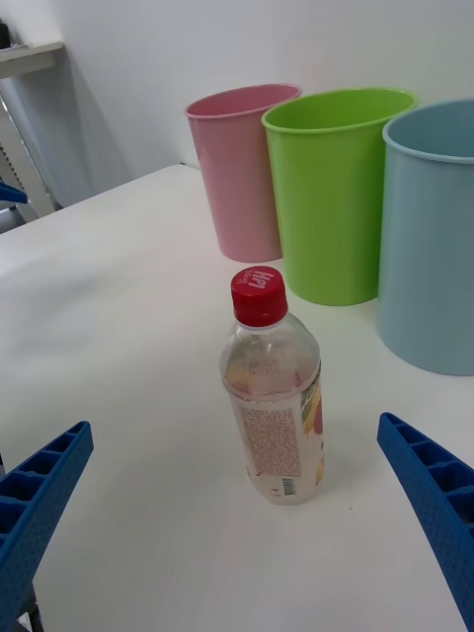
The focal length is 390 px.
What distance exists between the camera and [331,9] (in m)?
0.526

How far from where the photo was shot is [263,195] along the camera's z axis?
1.782 ft

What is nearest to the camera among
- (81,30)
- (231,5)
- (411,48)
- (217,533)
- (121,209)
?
(217,533)

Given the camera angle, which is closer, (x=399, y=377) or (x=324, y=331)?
(x=399, y=377)

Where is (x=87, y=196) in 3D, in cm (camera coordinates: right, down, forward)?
(-81.0, -68.5, 214.9)

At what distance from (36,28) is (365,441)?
1900 millimetres

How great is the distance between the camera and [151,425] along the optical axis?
1.338 feet

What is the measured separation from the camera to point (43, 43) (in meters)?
1.369

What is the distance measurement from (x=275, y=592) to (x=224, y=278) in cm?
41.3

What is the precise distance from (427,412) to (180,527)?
0.248 meters

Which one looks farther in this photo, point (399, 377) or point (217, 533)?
point (399, 377)

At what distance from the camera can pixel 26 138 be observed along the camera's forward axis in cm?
278.9

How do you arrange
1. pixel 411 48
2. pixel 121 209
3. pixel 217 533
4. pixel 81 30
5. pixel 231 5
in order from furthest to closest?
pixel 81 30 > pixel 121 209 > pixel 231 5 > pixel 411 48 > pixel 217 533

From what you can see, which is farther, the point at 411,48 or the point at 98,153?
the point at 98,153

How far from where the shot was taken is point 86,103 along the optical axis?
145.5 centimetres

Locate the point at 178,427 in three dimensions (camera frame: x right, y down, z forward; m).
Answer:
(-0.056, 0.112, 0.401)

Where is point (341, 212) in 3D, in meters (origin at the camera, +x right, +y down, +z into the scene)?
(0.117, -0.115, 0.418)

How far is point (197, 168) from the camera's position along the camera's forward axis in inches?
40.64

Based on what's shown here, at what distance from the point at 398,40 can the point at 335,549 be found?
1.867 ft

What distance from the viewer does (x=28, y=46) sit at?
1.401 metres

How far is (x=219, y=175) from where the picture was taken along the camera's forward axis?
0.538 metres

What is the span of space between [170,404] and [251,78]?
0.616m

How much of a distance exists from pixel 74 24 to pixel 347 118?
1174 mm
